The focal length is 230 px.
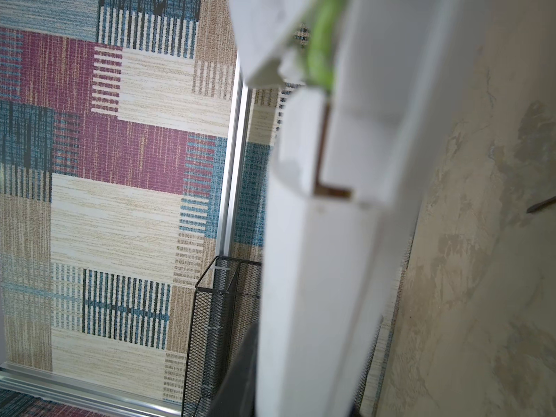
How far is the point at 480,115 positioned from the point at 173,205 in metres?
0.576

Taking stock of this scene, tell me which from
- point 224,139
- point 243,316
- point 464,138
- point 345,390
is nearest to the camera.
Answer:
point 345,390

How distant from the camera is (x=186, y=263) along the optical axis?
55.0 cm

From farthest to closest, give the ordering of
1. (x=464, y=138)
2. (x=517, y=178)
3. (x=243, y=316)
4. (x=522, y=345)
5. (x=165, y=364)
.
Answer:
(x=165, y=364)
(x=243, y=316)
(x=464, y=138)
(x=517, y=178)
(x=522, y=345)

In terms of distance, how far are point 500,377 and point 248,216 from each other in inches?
17.34

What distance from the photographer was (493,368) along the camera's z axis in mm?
252

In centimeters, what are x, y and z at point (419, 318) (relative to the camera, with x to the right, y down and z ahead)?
(24.1, 17.5, 39.9)

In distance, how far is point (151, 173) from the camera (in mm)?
527

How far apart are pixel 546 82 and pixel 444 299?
0.272 meters

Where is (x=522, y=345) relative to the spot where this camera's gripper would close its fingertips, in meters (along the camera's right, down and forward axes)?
(0.236, 0.076, 0.130)

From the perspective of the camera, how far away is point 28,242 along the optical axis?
1.878 ft

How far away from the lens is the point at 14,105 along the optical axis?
1.735ft

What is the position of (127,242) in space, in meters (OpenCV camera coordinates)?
(-0.350, 0.073, 0.553)

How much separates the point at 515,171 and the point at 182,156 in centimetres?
54.9

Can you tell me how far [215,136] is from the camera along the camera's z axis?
20.03 inches

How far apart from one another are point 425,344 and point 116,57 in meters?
0.781

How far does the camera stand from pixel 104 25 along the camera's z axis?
1.616 feet

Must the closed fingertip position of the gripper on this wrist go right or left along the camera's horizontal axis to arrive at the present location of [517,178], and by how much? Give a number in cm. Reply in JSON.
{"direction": "right", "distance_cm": 26.4}

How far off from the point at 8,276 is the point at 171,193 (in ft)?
1.534

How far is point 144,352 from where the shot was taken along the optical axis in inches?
23.30

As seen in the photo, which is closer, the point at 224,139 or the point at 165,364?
the point at 224,139

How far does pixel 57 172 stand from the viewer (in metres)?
0.542

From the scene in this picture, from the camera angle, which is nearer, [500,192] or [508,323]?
[508,323]

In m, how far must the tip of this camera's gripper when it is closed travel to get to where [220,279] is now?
0.422

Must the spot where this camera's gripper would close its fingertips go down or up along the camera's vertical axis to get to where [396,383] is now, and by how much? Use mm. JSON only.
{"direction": "down", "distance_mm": 261}

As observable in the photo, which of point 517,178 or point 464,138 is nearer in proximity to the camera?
point 517,178

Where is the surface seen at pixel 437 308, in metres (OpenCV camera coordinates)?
(0.243, 0.142, 0.356)
